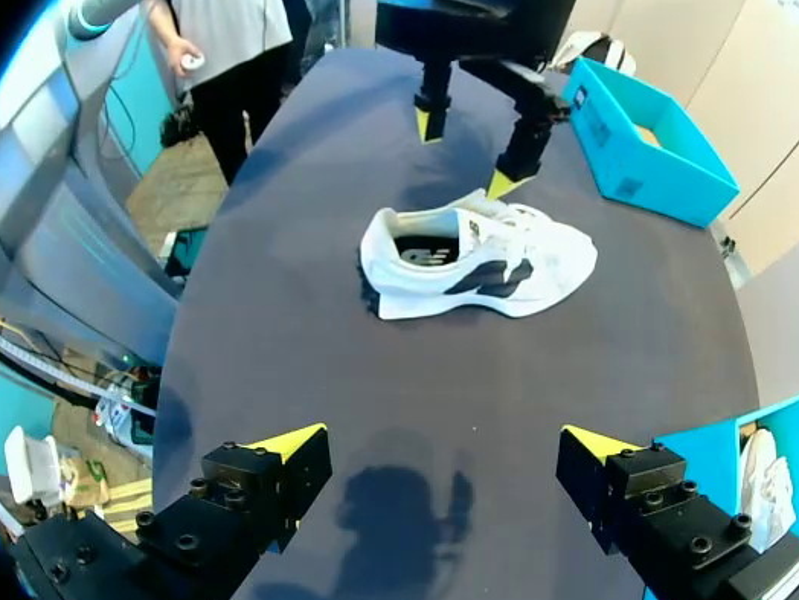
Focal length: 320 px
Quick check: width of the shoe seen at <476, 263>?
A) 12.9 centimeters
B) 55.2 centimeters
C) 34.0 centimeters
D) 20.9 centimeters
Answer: A
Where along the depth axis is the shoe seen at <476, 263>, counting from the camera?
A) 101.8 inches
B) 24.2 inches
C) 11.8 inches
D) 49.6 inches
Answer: C
